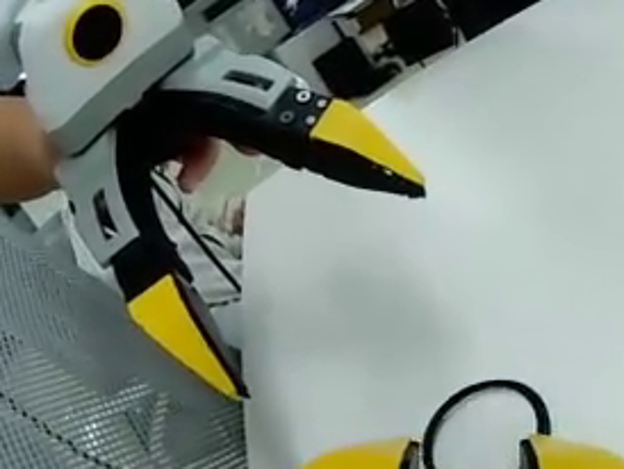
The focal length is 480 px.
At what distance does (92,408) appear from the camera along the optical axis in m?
0.215

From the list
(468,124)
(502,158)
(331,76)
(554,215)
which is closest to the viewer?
(554,215)

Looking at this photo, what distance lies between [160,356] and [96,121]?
0.139 metres

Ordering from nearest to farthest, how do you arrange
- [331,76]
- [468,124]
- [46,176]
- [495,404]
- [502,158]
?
1. [495,404]
2. [46,176]
3. [502,158]
4. [468,124]
5. [331,76]

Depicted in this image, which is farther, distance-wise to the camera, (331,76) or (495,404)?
(331,76)

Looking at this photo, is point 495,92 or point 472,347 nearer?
point 472,347

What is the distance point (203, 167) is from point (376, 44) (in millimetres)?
3756

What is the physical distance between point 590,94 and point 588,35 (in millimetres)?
121

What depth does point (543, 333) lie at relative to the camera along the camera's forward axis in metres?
0.154

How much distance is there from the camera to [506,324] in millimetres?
169

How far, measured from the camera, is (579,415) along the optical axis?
4.76 inches

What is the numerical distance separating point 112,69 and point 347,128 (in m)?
0.101

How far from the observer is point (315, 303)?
0.894 ft

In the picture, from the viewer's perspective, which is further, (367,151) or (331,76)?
(331,76)

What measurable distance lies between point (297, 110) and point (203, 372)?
0.102 metres

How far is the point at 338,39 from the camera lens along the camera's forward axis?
3.663 metres

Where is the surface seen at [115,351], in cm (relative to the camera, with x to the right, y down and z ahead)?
(-11.4, 6.4, 25.2)

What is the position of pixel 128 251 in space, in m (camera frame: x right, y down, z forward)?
(-0.068, 0.007, 0.169)

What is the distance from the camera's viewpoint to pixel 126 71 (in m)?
0.185

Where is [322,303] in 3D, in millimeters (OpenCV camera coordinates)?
(5, 38, 268)

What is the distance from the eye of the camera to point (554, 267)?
0.569ft

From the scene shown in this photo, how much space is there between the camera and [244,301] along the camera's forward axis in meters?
0.338

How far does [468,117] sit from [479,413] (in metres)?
0.251
